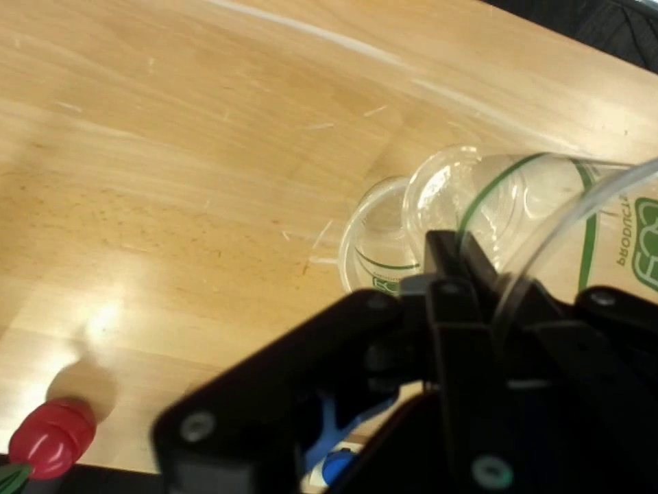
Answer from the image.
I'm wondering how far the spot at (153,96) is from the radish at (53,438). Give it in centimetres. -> About 25.6 centimeters, straight-line.
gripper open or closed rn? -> Closed on a cup's rim
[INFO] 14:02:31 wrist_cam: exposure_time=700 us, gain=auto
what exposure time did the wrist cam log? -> The wrist cam logged an exposure time of 700 us.
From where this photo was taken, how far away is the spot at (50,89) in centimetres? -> 36.1 centimeters from the camera.
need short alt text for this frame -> A black robot gripper over a light wooden table with clear plastic cups and a shiny red object.
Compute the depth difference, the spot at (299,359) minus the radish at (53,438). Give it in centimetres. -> My estimate is -28.4 centimeters.
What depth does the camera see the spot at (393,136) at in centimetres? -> 36.6 centimeters or so.
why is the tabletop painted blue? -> It isn't, it's light wood
